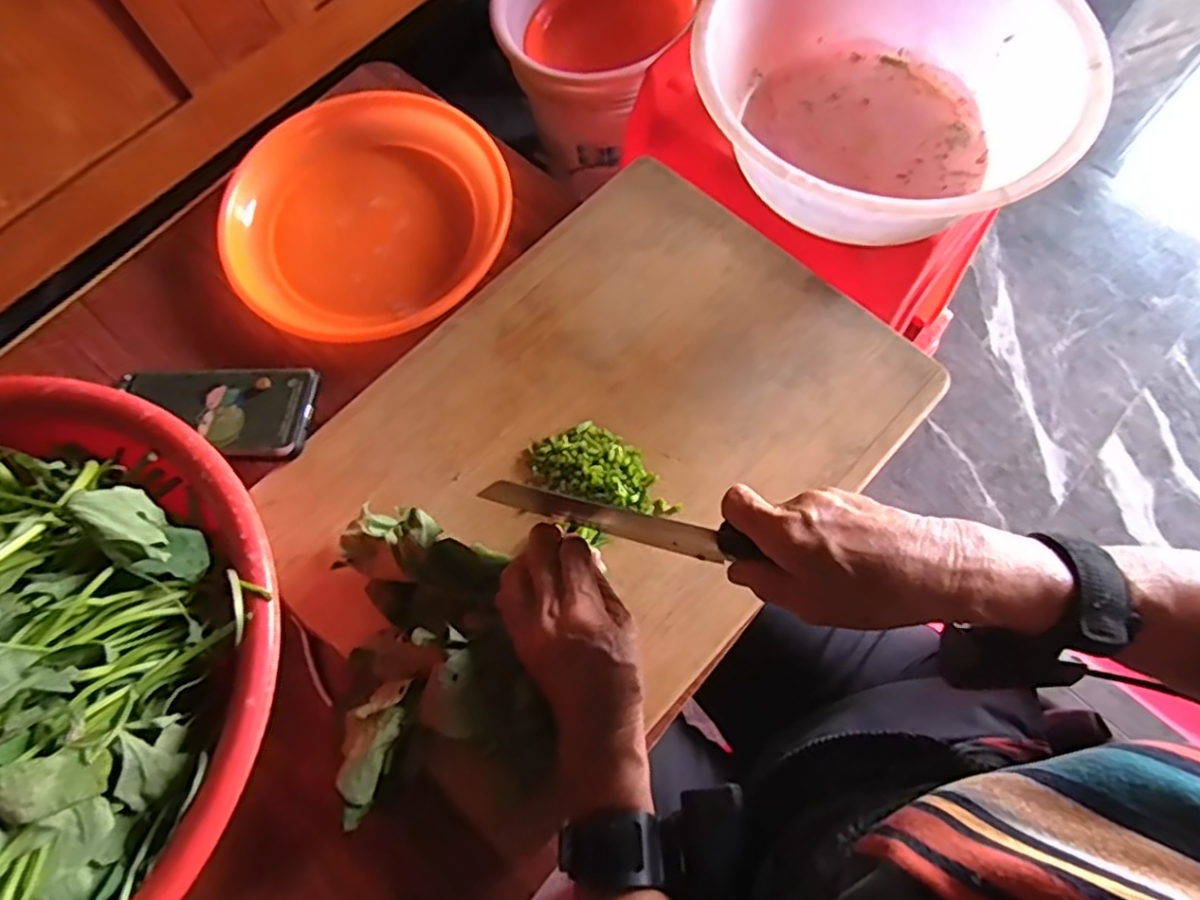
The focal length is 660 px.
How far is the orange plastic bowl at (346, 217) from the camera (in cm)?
54.3
